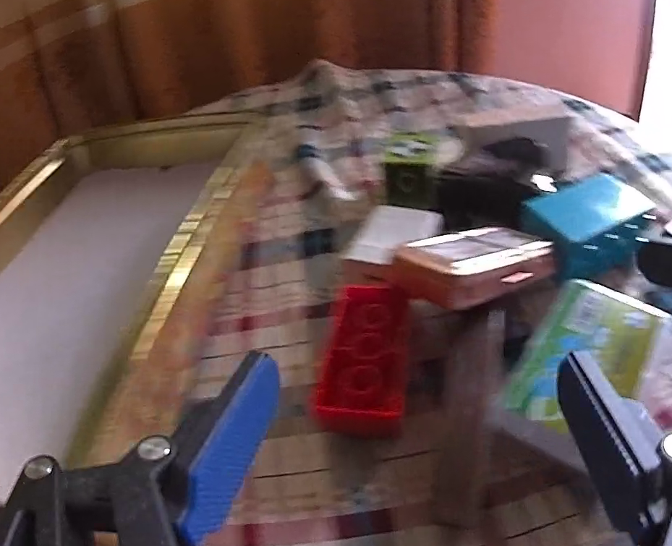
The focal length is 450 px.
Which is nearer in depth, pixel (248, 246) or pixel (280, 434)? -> pixel (280, 434)
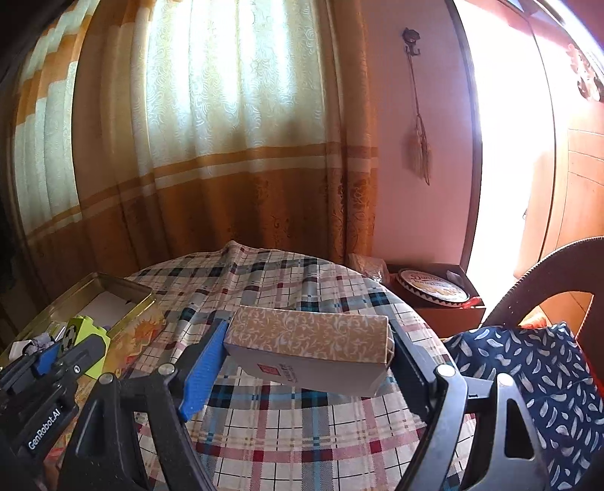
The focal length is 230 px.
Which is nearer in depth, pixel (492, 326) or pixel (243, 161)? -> pixel (492, 326)
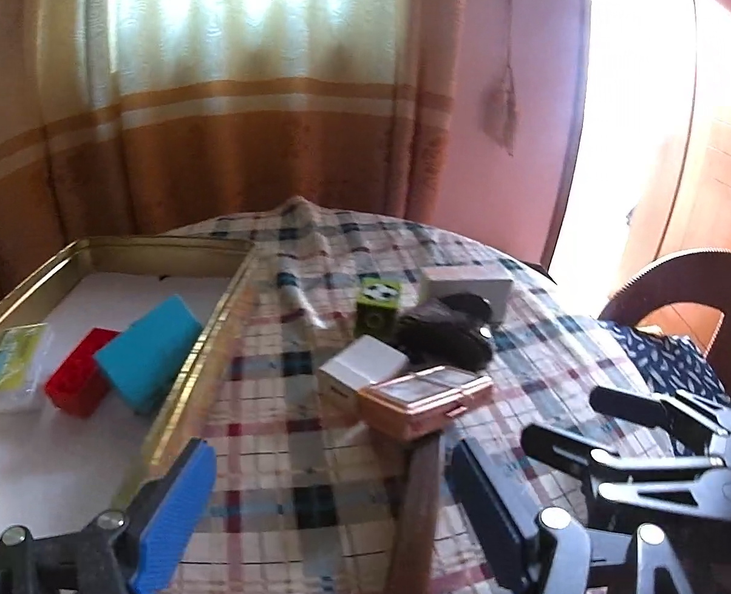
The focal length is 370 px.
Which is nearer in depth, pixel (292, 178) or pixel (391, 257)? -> pixel (391, 257)
